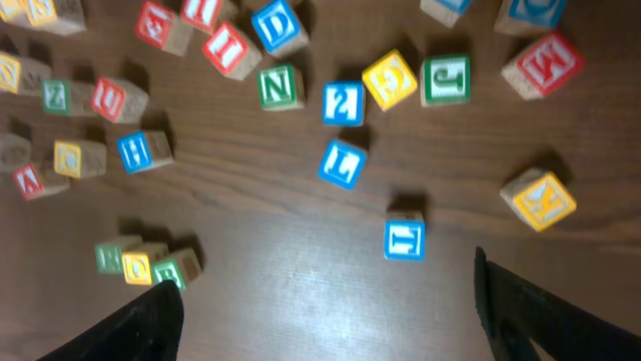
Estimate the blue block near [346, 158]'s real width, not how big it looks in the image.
Around 1.2 inches across.
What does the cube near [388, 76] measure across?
About 1.2 inches across.
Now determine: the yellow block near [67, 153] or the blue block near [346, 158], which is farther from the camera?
The yellow block is the more distant one.
